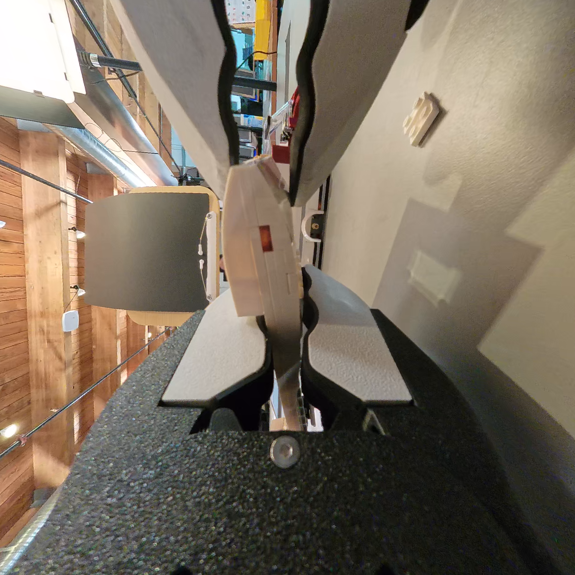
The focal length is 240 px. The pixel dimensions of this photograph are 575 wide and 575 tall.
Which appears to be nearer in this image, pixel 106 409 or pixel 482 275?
pixel 106 409

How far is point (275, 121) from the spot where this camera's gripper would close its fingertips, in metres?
0.178

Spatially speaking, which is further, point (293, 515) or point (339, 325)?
point (339, 325)

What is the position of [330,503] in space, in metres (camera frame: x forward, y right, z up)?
(0.043, 0.008, -0.038)

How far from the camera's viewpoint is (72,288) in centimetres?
350.9

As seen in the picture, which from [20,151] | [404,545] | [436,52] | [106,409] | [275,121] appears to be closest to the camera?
[404,545]

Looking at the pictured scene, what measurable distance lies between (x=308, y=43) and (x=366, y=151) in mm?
120

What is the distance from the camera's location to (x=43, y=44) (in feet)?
1.754

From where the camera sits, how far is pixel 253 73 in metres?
2.601

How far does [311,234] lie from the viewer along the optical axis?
26.0cm

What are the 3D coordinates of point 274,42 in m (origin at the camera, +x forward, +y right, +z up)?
(1.675, -0.088, 1.704)

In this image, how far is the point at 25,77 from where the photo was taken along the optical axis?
0.520 metres

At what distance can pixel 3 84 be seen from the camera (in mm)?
496

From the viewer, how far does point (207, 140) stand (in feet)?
0.239

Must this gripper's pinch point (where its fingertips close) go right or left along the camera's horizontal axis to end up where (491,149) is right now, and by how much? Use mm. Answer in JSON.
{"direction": "right", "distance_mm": 72}

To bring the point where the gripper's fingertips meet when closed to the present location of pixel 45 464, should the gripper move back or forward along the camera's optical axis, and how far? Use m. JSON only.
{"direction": "forward", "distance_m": 2.819}

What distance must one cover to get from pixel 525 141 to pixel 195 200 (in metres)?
0.602

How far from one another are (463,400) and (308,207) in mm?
215

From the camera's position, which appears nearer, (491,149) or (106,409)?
(106,409)

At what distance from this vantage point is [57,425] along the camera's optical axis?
2.959 m

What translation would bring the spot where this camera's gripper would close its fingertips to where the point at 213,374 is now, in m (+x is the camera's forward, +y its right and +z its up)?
(-0.074, -0.021, -0.035)

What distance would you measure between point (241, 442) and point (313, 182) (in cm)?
8.4

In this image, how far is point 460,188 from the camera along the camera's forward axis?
9.6 cm

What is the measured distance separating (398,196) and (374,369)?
104mm

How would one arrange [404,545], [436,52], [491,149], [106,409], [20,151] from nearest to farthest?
[404,545] → [106,409] → [491,149] → [436,52] → [20,151]

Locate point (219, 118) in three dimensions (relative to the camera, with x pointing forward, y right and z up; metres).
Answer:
(0.069, -0.019, 0.049)

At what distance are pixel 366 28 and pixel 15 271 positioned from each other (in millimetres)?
4069
